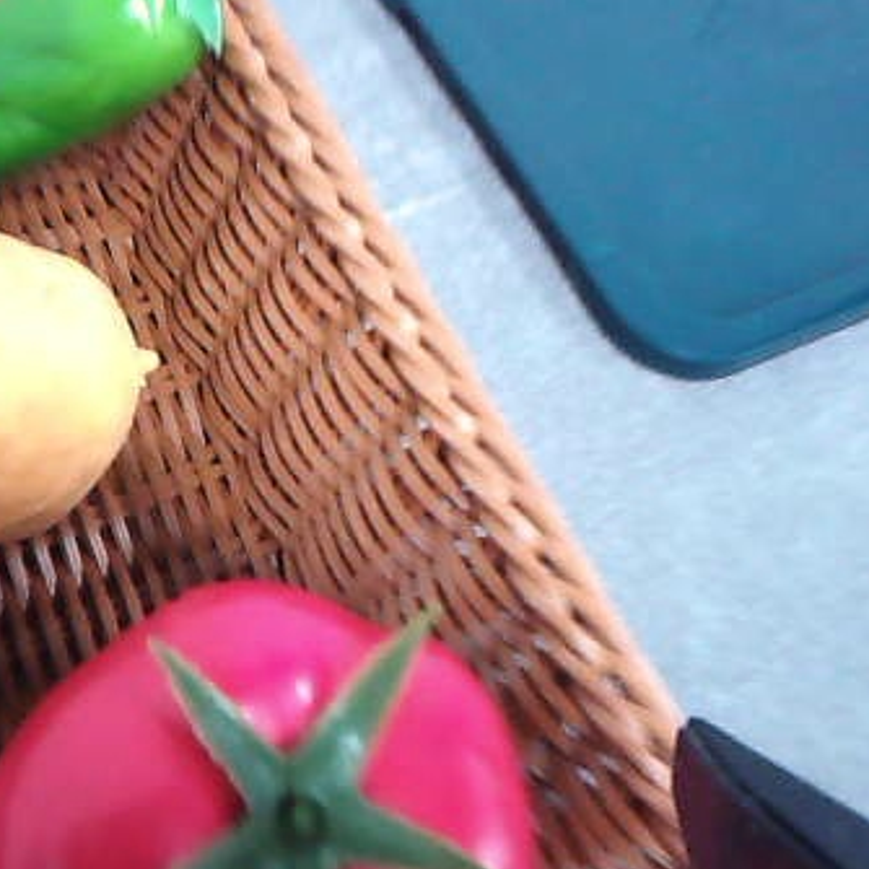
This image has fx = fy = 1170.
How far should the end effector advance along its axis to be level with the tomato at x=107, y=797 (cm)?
about 2 cm
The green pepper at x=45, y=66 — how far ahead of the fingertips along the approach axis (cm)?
about 12 cm
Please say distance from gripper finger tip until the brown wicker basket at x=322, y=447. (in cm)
about 10 cm
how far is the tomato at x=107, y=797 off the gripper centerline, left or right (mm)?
left 27 mm
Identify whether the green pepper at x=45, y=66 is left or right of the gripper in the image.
left
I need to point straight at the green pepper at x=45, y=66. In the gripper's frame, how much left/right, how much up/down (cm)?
left 5 cm, up 7 cm
